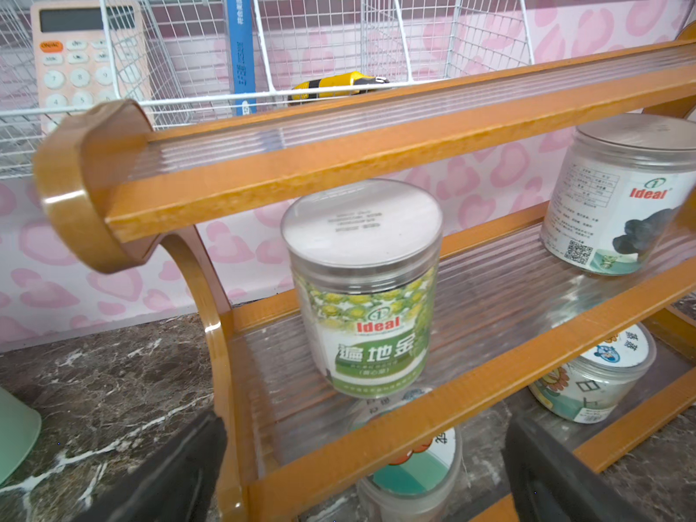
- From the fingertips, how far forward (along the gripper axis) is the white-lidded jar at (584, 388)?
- 0.126 m.
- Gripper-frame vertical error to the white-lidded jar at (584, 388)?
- 0.130 m down.
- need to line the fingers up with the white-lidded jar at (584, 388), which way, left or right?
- Right.
